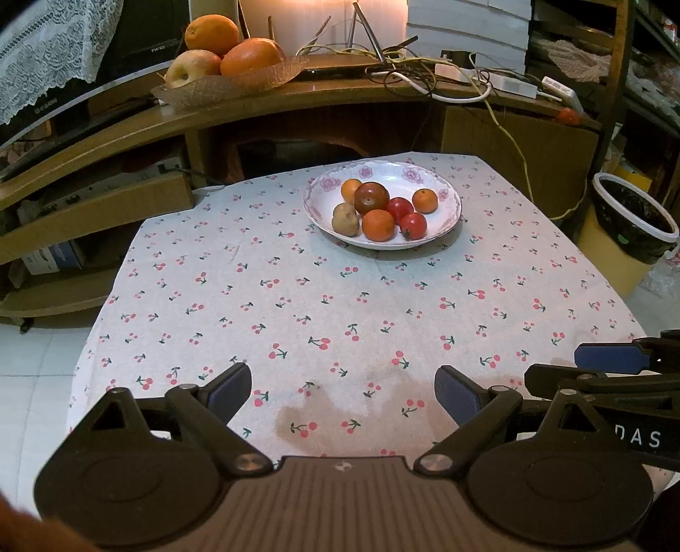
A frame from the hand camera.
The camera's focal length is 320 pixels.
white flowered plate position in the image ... column 450, row 212
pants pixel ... Not visible
